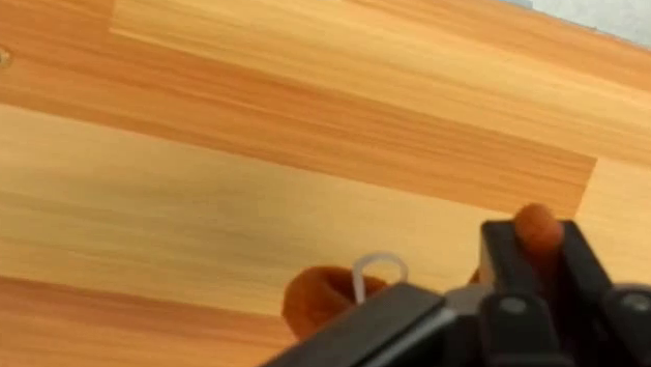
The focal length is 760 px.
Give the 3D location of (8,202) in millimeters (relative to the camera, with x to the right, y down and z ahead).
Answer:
(-103, 6, 264)

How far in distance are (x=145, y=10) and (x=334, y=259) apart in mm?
109

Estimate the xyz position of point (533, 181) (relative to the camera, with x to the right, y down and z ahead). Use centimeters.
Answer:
(8.0, -0.1, 28.4)

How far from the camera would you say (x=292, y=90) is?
0.263 metres

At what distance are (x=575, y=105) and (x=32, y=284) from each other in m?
0.204

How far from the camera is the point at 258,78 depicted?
260mm

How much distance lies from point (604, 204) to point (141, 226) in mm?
175

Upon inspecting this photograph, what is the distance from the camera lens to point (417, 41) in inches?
10.33

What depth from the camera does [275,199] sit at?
275mm

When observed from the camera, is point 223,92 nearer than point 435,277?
Yes

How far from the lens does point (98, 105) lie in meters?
0.257

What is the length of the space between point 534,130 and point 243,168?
0.108m

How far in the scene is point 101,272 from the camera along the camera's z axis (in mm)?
276

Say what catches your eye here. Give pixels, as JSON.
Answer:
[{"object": "orange toy", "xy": [321, 298]}]

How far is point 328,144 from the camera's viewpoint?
27.1 centimetres

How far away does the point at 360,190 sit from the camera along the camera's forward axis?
10.94 inches
